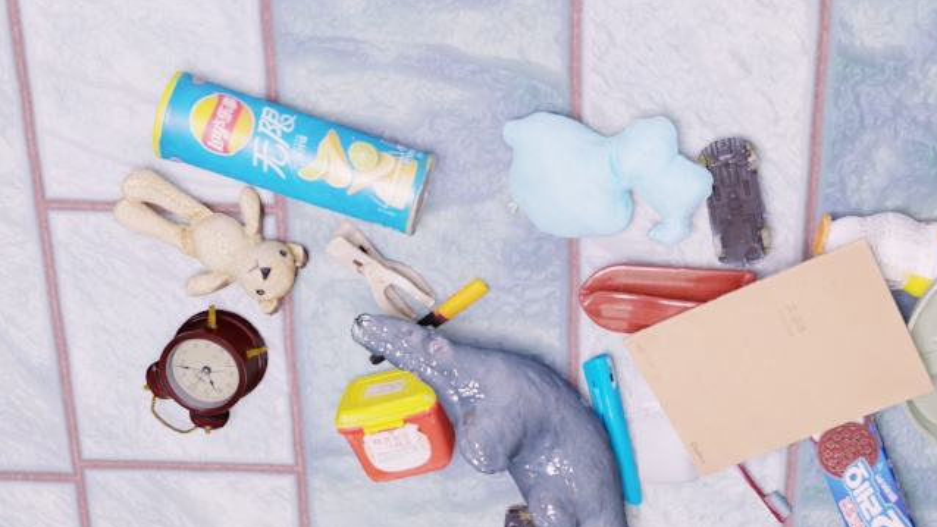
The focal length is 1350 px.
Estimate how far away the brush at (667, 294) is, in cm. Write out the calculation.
Opposite edges: (585, 279), (757, 279)
True size across the line of sight ~ 14.2 cm
Size in pixels = 757 - 585 = 172 px
Depth = focal length * true size / size in pixels = 1350 * 14.2 / 172 = 111.5 cm
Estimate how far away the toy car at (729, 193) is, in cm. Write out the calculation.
Opposite edges: (723, 137), (747, 267)
True size across the line of sight ~ 10.7 cm
Size in pixels = sqrt((747 - 723)**2 + (267 - 137)**2) = 132 px
Depth = focal length * true size / size in pixels = 1350 * 10.7 / 132 = 109.4 cm
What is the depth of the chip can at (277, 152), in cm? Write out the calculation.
Opposite edges: (156, 111), (423, 197)
True size across the line of sight ~ 22.4 cm
Size in pixels = sqrt((423 - 156)**2 + (197 - 111)**2) = 281 px
Depth = focal length * true size / size in pixels = 1350 * 22.4 / 281 = 107.6 cm
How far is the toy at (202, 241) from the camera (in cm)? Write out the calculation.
Opposite edges: (113, 213), (308, 260)
True size across the line of sight ~ 16.4 cm
Size in pixels = sqrt((308 - 113)**2 + (260 - 213)**2) = 201 px
Depth = focal length * true size / size in pixels = 1350 * 16.4 / 201 = 110.1 cm
